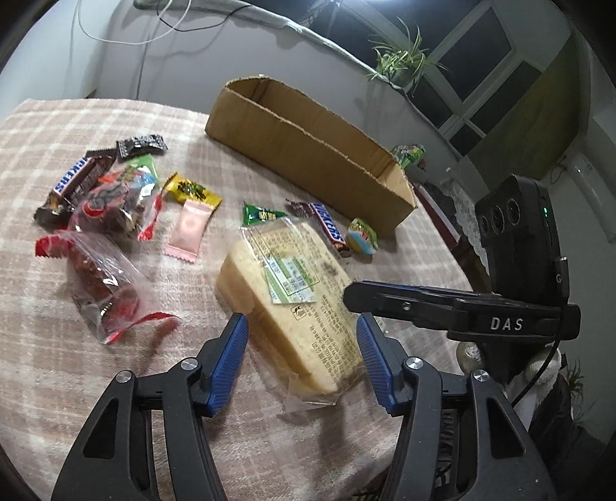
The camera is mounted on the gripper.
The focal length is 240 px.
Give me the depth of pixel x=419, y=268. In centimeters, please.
Approx. 30.7 cm.

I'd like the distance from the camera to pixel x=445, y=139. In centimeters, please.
Approx. 86.7 cm.

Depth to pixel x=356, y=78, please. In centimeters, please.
Approx. 57.8 cm.

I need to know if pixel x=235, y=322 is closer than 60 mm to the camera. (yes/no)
No.

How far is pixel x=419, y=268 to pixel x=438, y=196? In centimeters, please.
Approx. 94.5 cm.

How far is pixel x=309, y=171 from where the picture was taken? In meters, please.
Approx. 0.233 m.

